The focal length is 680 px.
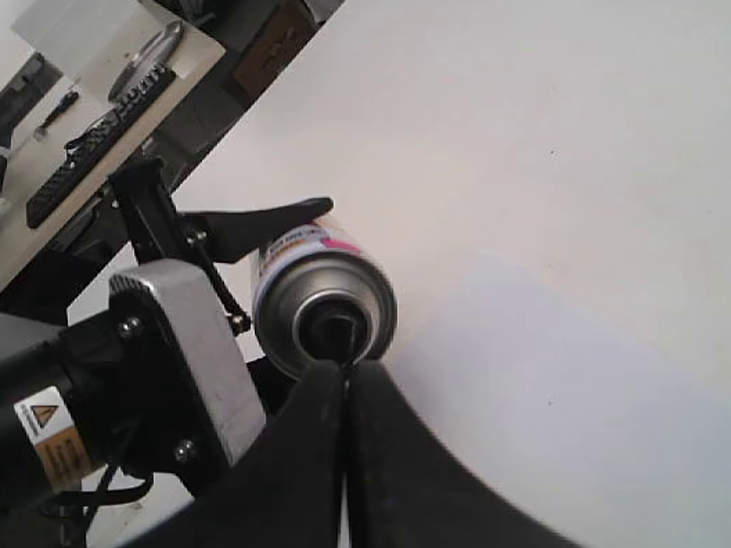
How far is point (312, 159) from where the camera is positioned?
2.449 feet

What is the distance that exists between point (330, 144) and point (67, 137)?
53.08 inches

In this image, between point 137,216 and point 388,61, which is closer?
point 137,216

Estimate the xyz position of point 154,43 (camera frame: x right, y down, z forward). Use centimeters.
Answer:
(-56.1, -61.3, 178.6)

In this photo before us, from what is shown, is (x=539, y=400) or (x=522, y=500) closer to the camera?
(x=522, y=500)

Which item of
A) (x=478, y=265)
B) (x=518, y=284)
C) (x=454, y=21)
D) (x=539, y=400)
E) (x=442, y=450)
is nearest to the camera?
(x=442, y=450)

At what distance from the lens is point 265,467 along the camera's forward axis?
81 millimetres

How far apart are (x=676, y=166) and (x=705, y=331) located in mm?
118

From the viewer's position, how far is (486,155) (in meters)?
0.55

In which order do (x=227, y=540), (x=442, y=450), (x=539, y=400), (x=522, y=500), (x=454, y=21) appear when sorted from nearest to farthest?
(x=227, y=540) → (x=442, y=450) → (x=522, y=500) → (x=539, y=400) → (x=454, y=21)

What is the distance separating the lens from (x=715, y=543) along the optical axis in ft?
0.96

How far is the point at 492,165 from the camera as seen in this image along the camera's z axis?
0.54 m

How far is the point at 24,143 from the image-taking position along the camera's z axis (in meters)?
2.25

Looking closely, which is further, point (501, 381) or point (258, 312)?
point (501, 381)

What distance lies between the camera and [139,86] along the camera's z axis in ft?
5.11

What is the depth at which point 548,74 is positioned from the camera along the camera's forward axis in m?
0.56

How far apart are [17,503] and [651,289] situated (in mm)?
321

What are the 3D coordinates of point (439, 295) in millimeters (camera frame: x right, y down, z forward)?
(52, 15, 487)

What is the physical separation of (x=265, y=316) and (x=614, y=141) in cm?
29.9

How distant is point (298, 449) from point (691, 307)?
32.5 cm

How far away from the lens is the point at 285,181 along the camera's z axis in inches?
29.87

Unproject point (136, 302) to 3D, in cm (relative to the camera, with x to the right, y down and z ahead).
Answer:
(-7.5, 0.9, 22.0)

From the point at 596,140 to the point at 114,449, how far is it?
1.208ft
